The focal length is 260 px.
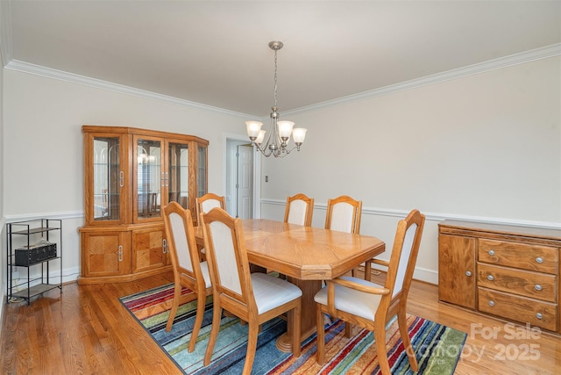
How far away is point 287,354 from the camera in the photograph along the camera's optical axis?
1860 mm

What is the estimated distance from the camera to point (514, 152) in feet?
8.47

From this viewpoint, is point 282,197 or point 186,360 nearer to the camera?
point 186,360

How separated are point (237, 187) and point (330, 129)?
2579 millimetres

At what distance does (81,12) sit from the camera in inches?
74.6

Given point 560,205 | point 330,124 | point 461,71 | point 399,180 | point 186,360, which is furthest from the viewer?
point 330,124

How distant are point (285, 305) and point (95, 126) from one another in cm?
301

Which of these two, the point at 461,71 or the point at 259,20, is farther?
the point at 461,71

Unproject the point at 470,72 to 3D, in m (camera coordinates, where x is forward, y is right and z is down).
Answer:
(2.78, 2.01, -1.21)

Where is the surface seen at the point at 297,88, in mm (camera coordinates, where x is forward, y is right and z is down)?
(3410, 222, -1286)

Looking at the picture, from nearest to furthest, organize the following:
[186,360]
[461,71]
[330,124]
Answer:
1. [186,360]
2. [461,71]
3. [330,124]

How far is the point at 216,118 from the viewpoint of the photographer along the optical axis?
14.5 feet

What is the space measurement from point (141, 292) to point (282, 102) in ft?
10.2

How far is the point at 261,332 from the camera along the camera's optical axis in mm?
2131

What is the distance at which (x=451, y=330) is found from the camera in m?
2.16

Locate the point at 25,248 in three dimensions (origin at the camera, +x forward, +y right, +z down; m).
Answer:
(2.62, -2.54, 0.60)

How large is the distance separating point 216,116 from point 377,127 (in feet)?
8.41

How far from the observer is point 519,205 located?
2555 mm

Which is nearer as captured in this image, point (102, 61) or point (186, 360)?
point (186, 360)

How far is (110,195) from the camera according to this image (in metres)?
3.17

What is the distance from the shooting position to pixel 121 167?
123 inches

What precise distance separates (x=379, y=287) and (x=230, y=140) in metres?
4.49

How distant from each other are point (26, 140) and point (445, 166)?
4597mm
